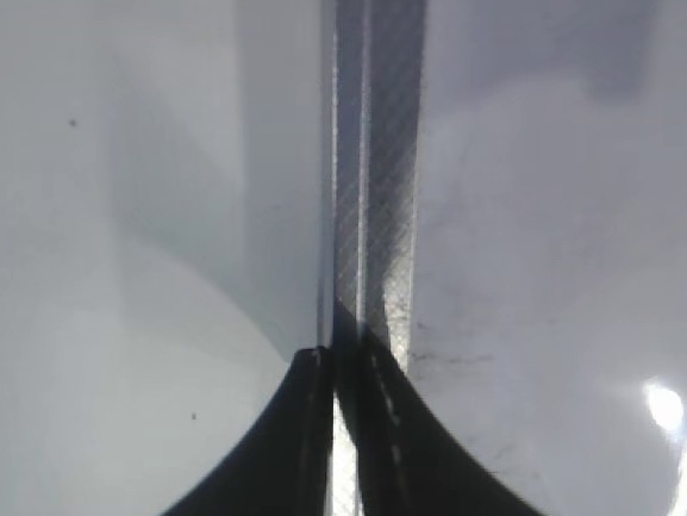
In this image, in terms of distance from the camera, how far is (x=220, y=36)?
0.10 metres

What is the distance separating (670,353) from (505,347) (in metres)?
0.04

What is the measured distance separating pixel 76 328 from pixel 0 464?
3.8 cm

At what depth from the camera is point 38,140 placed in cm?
10.5

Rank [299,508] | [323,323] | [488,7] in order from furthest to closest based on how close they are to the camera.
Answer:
1. [323,323]
2. [488,7]
3. [299,508]

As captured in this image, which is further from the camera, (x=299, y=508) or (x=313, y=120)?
(x=313, y=120)

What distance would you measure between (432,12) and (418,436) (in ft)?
0.23

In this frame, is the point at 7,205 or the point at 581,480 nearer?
the point at 7,205

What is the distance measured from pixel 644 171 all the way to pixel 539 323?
0.122ft

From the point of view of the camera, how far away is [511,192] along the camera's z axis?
11.5 cm

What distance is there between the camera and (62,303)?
0.12 metres

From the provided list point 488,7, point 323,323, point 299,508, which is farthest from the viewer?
point 323,323

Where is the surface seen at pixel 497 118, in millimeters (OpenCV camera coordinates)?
(29, -26, 110)

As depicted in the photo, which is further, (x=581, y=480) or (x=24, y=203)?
(x=581, y=480)

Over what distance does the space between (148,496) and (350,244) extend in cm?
7.6

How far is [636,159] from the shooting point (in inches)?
4.55

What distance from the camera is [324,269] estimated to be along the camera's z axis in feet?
0.40

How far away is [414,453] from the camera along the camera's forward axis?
81 mm

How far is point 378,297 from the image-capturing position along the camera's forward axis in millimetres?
121

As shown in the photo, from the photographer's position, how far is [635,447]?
0.14m

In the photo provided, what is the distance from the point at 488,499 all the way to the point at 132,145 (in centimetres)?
8.3

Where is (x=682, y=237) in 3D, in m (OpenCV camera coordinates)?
(0.070, -0.004, 0.123)

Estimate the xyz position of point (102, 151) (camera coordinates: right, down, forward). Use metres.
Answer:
(-0.044, -0.020, 0.107)
